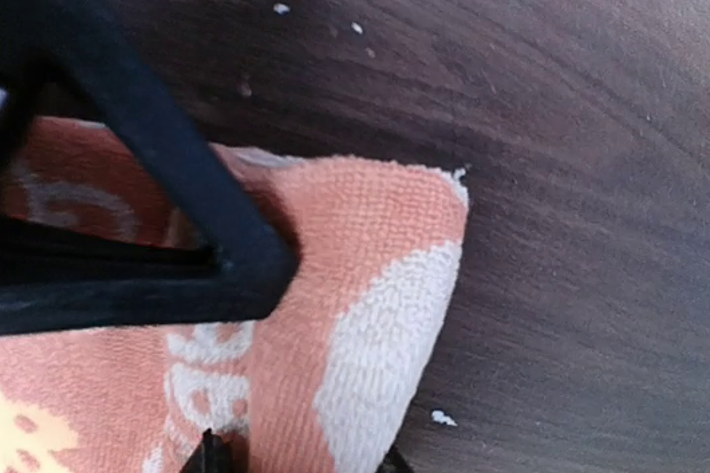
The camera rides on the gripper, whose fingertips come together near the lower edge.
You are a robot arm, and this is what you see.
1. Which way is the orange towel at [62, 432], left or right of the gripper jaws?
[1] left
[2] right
[1] left
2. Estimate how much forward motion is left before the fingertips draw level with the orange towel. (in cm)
0.8 cm
